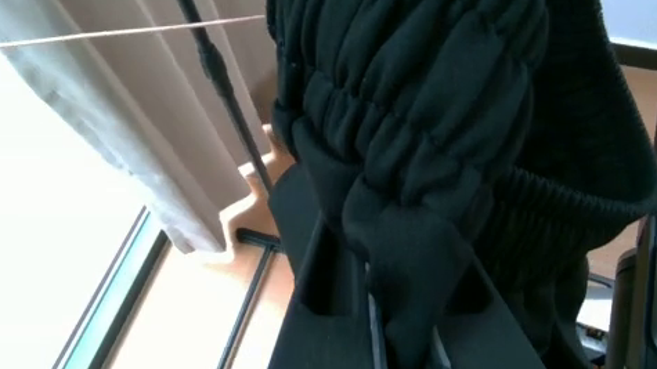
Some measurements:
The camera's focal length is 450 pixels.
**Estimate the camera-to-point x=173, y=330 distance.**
1.4 metres.

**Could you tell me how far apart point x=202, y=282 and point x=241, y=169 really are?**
About 0.4 metres, straight-line.

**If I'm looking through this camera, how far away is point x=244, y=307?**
Estimated at 1.4 metres.

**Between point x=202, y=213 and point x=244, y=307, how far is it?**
My estimate is 0.3 metres.

